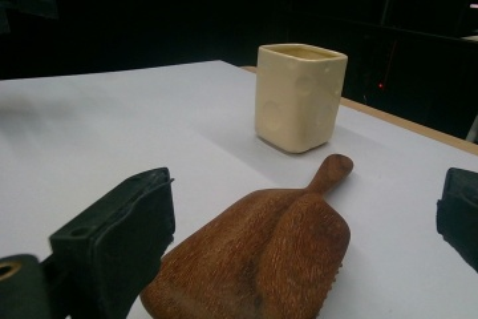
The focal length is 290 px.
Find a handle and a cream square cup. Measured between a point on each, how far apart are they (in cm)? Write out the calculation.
Handle: at (336, 165), depth: about 28.6 cm
Cream square cup: at (299, 69), depth: about 28.4 cm
Offset in the image plane: about 10.1 cm
Depth offset = 28.6 - 28.4 = 0.2 cm
Straight-line distance = sqrt(offset in the image plane^2 + depth offset^2) = sqrt(10.1^2 + 0.2^2) = 10.1 cm
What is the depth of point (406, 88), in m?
1.733
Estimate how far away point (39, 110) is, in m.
0.373
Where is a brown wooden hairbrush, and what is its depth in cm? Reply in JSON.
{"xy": [252, 267], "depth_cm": 15.9}
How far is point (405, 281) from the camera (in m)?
0.199
